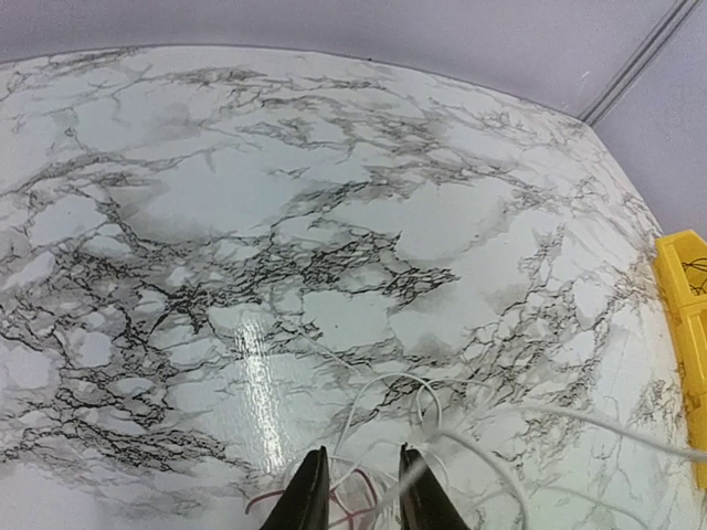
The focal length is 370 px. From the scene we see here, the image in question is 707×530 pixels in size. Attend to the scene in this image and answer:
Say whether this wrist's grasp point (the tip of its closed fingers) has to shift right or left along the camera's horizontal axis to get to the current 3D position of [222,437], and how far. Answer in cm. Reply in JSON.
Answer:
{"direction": "left", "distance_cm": 7.3}

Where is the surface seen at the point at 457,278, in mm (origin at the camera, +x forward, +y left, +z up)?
(284, -76, -5)

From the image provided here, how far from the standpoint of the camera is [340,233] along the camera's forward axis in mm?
267

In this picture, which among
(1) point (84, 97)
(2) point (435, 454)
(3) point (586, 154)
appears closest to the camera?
(2) point (435, 454)

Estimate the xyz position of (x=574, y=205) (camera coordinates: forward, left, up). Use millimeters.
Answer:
(422, -276, 86)

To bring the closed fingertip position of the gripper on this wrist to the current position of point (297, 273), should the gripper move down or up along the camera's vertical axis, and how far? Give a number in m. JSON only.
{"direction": "up", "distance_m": 0.053}

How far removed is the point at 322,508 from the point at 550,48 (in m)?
0.697

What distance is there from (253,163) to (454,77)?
1.344 feet

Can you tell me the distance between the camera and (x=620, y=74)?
0.574m

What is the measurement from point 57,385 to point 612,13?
2.775ft

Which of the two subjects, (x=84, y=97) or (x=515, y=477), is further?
(x=84, y=97)

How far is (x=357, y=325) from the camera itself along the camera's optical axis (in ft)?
0.769

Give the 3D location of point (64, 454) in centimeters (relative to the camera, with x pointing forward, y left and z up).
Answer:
(13.5, 15.4, -9.4)

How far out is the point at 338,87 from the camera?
36.9 centimetres

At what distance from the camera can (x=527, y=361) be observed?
26.6 centimetres

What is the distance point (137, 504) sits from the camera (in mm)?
139

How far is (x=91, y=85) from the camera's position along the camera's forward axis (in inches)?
10.28

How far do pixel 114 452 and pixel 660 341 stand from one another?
0.540 metres

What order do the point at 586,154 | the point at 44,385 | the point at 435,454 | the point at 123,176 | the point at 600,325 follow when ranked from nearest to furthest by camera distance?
the point at 44,385 → the point at 435,454 → the point at 123,176 → the point at 600,325 → the point at 586,154

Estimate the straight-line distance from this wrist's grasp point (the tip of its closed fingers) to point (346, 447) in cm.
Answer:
10.9

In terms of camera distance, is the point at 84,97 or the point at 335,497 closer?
the point at 335,497

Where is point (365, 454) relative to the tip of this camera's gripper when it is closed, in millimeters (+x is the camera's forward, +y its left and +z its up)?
(101, -2, -49)

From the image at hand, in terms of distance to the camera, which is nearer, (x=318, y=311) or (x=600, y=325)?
(x=318, y=311)

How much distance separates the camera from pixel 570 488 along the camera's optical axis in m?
0.219

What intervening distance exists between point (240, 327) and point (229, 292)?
24 mm

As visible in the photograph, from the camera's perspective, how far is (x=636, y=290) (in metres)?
0.386

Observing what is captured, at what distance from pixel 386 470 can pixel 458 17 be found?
1.763ft
